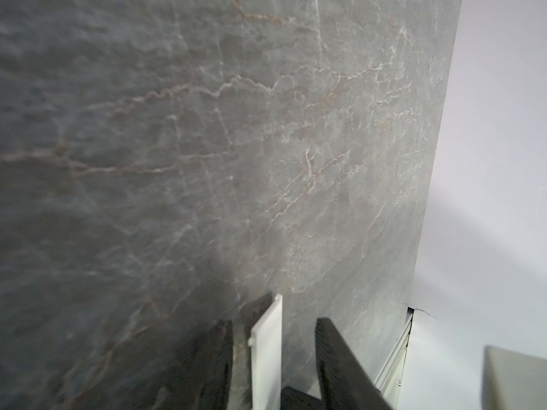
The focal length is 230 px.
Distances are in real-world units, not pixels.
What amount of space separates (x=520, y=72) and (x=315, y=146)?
0.43 metres

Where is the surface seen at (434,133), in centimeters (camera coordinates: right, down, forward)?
(24.7, -10.3, 35.9)

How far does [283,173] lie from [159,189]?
0.189 ft

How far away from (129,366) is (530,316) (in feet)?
1.93

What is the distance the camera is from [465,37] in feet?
1.20

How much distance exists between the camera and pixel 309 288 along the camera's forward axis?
0.480ft

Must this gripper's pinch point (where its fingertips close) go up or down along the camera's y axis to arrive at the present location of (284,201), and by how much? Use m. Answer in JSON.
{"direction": "up", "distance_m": 0.051}

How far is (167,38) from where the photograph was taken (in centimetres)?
6.3

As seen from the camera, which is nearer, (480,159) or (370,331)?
(370,331)

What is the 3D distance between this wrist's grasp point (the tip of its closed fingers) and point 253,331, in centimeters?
1.4

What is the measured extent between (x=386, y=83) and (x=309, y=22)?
10.8 cm

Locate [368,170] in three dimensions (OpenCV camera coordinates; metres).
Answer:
(0.076, -0.026, 0.186)

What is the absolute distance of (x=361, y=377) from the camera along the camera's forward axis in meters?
0.07

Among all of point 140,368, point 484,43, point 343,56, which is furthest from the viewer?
point 484,43

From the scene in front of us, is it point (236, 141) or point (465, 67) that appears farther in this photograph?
point (465, 67)

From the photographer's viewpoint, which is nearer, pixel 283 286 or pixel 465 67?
pixel 283 286

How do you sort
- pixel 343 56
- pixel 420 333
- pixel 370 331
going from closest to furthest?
pixel 343 56 → pixel 370 331 → pixel 420 333

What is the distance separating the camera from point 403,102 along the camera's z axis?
22.5 cm

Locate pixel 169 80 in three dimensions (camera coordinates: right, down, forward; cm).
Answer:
(-3.0, -3.4, 6.6)

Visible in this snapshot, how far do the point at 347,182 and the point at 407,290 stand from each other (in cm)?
33.8

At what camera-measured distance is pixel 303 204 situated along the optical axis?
12.6 cm

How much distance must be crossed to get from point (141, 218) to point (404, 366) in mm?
671

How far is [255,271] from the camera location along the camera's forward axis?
0.348 ft

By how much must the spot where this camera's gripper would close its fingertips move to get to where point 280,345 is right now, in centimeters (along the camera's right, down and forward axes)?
(0.5, 2.3, 3.2)

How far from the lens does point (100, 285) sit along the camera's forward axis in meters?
0.06

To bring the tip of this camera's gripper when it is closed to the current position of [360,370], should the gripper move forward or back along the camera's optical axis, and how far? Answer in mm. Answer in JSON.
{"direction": "back", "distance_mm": 27}

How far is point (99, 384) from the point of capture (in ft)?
0.21
